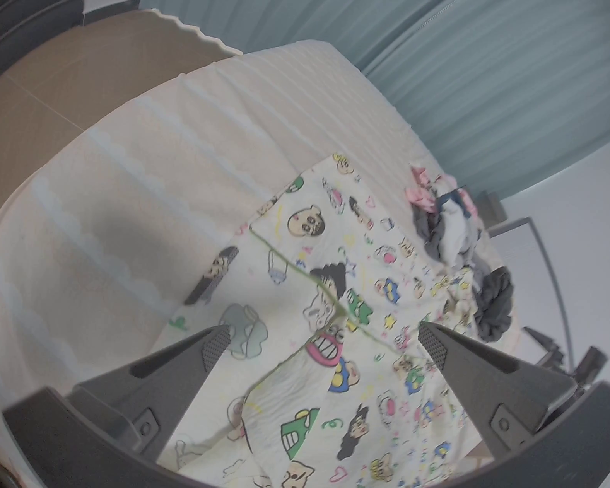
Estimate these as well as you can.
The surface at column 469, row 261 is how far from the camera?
It's roughly 53.2 cm from the lens.

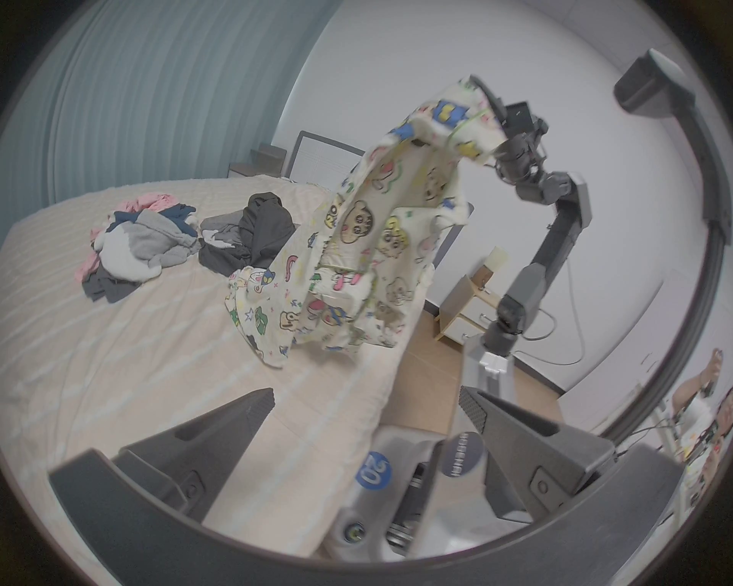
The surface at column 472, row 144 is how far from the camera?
It's roughly 14.0 cm from the lens.

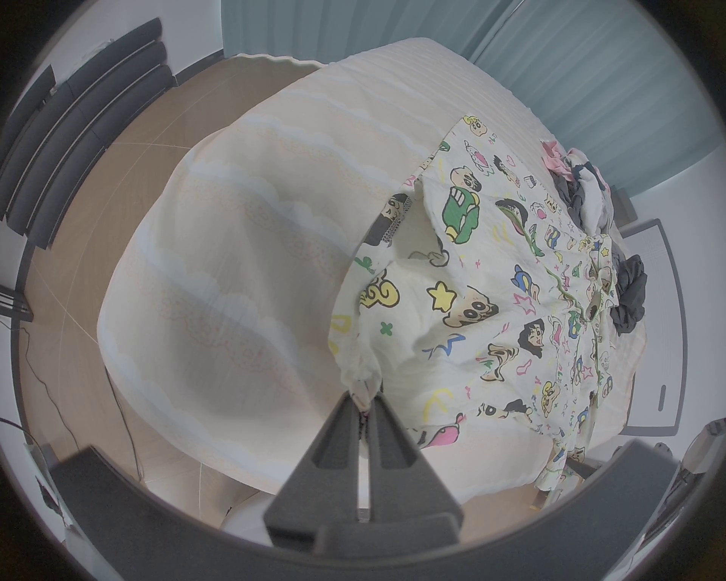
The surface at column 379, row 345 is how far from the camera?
It's roughly 10.1 cm from the lens.

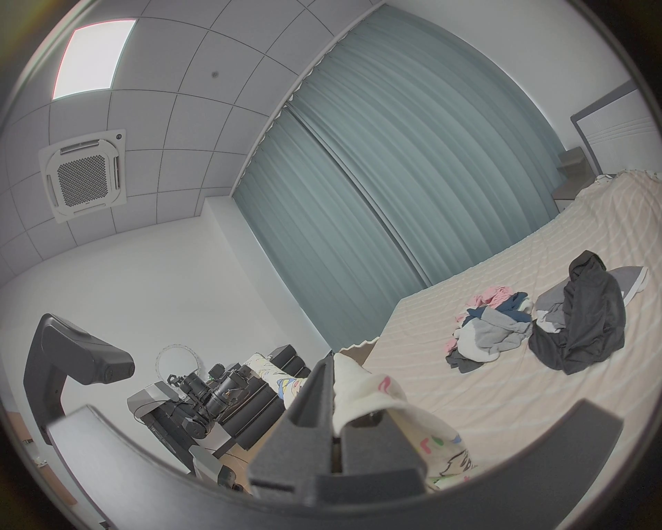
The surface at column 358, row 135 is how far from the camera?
It's roughly 140.5 cm from the lens.

